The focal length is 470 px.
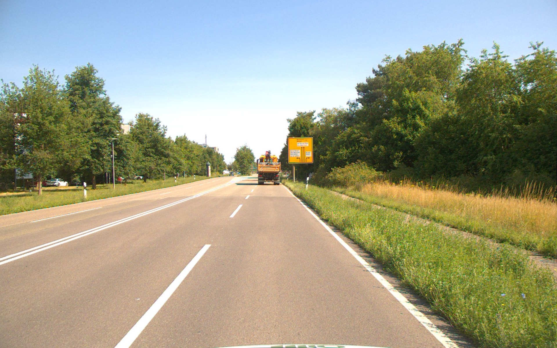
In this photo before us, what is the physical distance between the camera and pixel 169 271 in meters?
7.29

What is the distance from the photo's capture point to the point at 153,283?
6453 mm

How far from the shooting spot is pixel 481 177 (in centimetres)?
3147

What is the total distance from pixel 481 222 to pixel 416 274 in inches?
284

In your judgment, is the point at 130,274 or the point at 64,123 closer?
the point at 130,274

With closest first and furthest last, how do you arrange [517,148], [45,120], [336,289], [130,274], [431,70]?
1. [336,289]
2. [130,274]
3. [517,148]
4. [45,120]
5. [431,70]

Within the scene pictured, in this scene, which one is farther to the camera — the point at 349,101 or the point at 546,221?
the point at 349,101

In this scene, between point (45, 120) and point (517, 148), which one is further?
point (45, 120)

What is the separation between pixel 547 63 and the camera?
29.9 m

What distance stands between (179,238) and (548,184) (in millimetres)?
22281

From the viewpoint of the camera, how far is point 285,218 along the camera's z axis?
15.6 m

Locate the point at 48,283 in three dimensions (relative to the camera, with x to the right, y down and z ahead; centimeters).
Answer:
(-324, 148, 648)

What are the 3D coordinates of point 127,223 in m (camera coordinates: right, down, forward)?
(-4.56, 1.46, 13.75)

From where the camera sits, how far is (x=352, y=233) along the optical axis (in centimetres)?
1124

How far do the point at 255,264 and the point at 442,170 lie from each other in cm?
3030

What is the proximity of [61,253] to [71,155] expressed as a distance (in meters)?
37.6

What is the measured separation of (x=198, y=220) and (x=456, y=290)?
10.4 meters

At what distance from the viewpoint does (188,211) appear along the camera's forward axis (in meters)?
18.3

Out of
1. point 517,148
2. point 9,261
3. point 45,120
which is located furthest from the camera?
point 45,120

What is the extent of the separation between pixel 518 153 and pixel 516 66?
6397mm

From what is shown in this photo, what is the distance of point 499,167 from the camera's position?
99.8ft

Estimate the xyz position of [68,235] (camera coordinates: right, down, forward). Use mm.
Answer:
(-5195, 1480, 11312)

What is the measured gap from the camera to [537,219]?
11.7 metres
